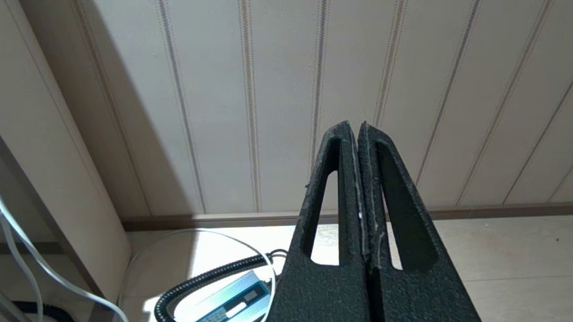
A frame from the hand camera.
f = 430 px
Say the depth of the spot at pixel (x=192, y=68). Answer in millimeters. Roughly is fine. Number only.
691
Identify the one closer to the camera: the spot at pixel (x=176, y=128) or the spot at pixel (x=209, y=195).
spot at pixel (x=176, y=128)
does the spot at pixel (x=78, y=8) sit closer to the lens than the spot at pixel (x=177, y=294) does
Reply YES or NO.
YES
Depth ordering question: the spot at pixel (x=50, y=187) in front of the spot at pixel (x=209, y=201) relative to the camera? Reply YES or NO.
YES
